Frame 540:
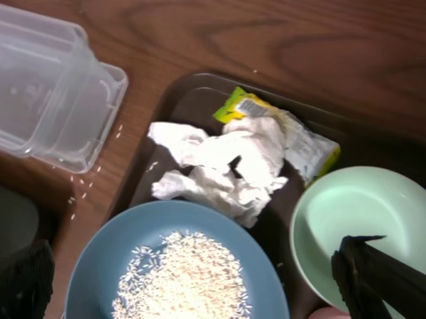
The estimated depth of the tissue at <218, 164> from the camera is 28.6 centimetres.
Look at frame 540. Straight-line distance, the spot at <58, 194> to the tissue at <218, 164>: 20.3 centimetres.
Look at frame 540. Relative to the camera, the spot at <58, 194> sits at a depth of 33.6 centimetres.
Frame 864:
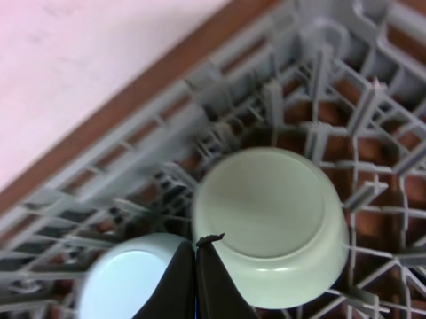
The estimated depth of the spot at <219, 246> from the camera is 20.3 centimetres.
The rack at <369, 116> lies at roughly 26.0 centimetres from the camera.
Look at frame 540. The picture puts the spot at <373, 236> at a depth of 28.3 centimetres.
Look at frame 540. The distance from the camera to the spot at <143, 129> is 33.9 centimetres.
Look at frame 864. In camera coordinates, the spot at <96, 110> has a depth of 40.0 centimetres.
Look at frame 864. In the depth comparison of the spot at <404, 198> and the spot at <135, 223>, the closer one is the spot at <404, 198>.
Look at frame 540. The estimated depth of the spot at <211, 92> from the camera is 33.2 centimetres.
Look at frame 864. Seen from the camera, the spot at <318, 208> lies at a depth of 19.8 centimetres.
